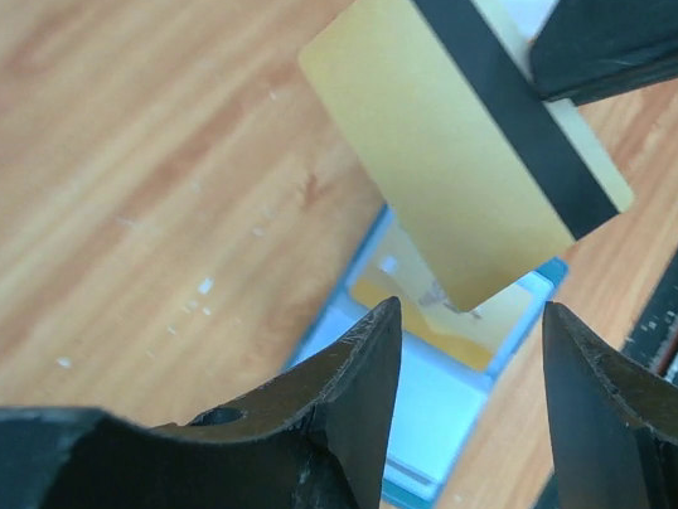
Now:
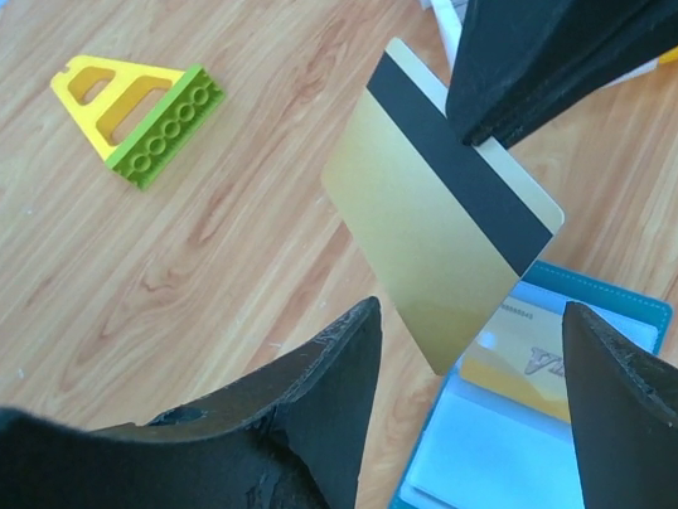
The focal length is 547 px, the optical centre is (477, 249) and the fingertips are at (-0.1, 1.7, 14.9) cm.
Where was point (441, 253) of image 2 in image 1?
[483, 196]
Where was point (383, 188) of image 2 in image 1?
[409, 103]
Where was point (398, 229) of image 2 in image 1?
[425, 156]
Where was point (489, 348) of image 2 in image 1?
[387, 272]
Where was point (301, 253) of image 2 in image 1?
[174, 121]
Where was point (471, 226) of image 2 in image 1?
[527, 178]
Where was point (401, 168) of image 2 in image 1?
[439, 90]
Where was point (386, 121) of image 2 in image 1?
[419, 27]
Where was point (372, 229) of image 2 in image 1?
[383, 144]
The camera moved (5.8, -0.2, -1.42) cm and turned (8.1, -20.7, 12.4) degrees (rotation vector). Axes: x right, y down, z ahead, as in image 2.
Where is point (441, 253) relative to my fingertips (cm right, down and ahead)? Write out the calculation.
Same point in image 1: (483, 196)
Lens distortion: small
Corrected for the turn = (483, 196) rotated by (-8.1, 20.7, -12.4) degrees = (685, 250)
Disparity in x = 685 - 441 = 244 px
Pixels from centre = 685 - 477 = 208 px
Depth = (focal length * move right - pixels from centre * move ahead) / disparity = (547 * 5.8 - 208 * (-1.42)) / 244 = (3172.6 - (-295.36)) / 244 = 3467.96 / 244 = 14.2 cm
Right of the camera = (x - centre x) * depth / focal length = (441 - 477) * 14.2 / 547 = -0.9 cm
Down from the camera = (y - centre y) * depth / focal length = (253 - 249) * 14.2 / 547 = 0.1 cm
From the fingertips = (right, down, depth) - fingertips = (-0.9, 0.1, 14.2) - (-0.1, 1.7, 14.9) = (-0.8, -1.6, -0.7) cm
Is that point where the fingertips would close? maybe
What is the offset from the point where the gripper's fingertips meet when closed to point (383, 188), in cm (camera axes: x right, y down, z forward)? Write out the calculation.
Same point in image 1: (409, 103)
Lens distortion: small
Corrected for the turn = (409, 103) rotated by (-8.1, 20.7, -12.4) degrees = (586, 179)
Disparity in x = 586 - 383 = 203 px
Pixels from centre = 586 - 477 = 109 px
Depth = (focal length * move right - pixels from centre * move ahead) / disparity = (547 * 5.8 - 109 * (-1.42)) / 203 = (3172.6 - (-154.78)) / 203 = 3327.38 / 203 = 16.4 cm
Right of the camera = (x - centre x) * depth / focal length = (383 - 477) * 16.4 / 547 = -2.8 cm
Down from the camera = (y - centre y) * depth / focal length = (188 - 249) * 16.4 / 547 = -1.8 cm
From the fingertips = (right, down, depth) - fingertips = (-2.8, -1.8, 16.4) - (-0.1, 1.7, 14.9) = (-2.7, -3.5, 1.5) cm
Is that point where the fingertips would close? no
